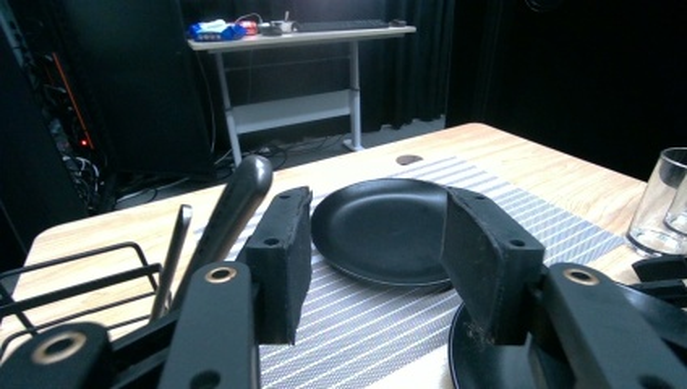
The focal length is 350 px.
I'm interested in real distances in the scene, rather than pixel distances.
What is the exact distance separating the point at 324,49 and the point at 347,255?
190.6 centimetres

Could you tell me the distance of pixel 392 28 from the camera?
1.60 m

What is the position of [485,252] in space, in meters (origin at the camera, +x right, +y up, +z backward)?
(0.032, -0.013, -0.079)

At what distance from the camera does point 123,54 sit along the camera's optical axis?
1483 mm

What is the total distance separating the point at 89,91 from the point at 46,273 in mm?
1574

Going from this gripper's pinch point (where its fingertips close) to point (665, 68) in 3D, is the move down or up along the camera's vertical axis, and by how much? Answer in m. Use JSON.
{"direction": "up", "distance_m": 0.384}

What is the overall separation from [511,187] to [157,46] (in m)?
1.48

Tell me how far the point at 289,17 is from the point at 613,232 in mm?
1690

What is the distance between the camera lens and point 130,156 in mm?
1755

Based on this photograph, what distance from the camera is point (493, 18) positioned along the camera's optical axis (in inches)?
55.00

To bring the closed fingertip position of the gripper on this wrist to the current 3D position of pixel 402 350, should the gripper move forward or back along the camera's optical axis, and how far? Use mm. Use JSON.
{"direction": "forward", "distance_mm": 183}

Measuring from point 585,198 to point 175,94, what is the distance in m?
1.55

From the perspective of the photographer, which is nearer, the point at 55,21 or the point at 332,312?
the point at 332,312

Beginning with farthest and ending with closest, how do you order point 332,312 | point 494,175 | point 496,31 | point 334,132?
point 334,132 → point 496,31 → point 494,175 → point 332,312

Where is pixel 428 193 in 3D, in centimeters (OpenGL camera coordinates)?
(11.4, 0.3, -48.2)

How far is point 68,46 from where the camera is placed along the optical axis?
1.50 meters

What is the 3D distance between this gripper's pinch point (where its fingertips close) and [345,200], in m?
0.36

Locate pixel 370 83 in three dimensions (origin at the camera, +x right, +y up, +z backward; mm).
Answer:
(171, 757, -2370)

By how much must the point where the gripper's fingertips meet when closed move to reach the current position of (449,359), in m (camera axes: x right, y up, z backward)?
(0.065, -0.108, -0.135)

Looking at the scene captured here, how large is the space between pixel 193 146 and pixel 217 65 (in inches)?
15.53

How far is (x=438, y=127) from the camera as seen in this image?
2.60 m

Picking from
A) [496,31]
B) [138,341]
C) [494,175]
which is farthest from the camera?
[496,31]

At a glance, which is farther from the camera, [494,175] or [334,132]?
[334,132]

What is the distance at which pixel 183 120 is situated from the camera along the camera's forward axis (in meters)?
1.58

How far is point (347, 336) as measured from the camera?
31.0 cm

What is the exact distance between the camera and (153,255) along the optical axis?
414 mm

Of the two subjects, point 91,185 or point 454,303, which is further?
point 91,185
